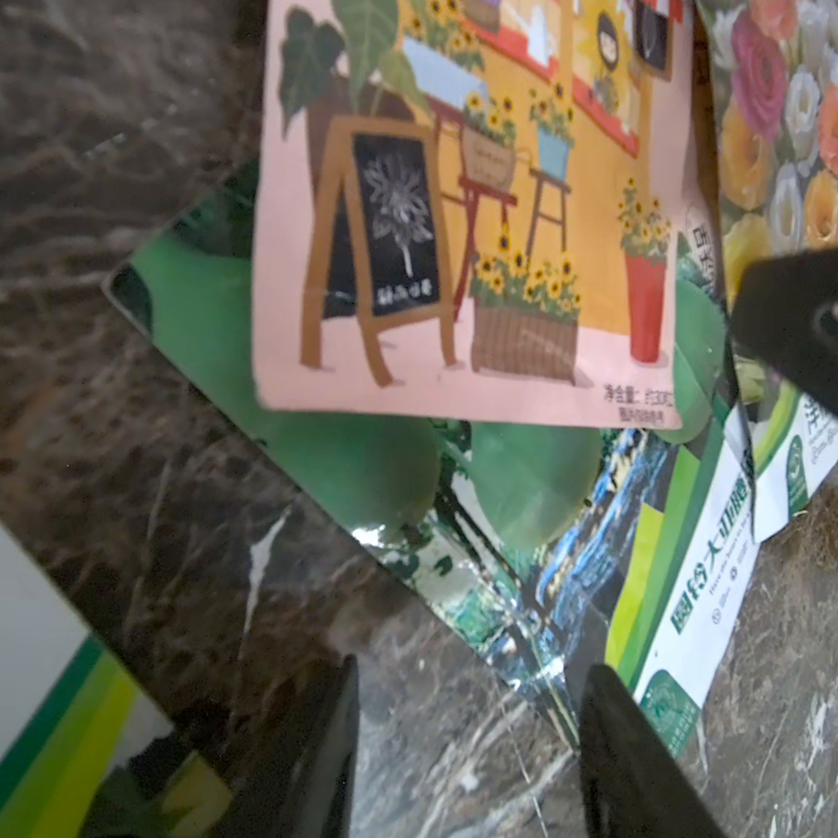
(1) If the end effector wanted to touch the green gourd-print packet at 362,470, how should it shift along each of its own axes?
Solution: Left: 1.8 cm, up: 3.0 cm, forward: 2.0 cm.
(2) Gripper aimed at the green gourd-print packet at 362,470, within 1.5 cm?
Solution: No.
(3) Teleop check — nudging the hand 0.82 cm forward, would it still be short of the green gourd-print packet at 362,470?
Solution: Yes.
